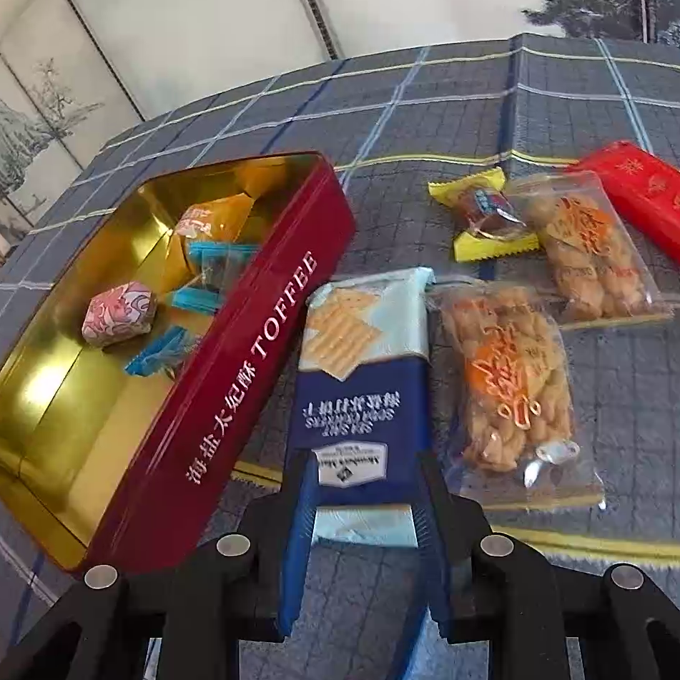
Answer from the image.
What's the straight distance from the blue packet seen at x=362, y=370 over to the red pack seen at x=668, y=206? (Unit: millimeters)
approximately 177 millimetres
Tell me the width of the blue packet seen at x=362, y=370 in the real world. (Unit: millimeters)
approximately 55 millimetres
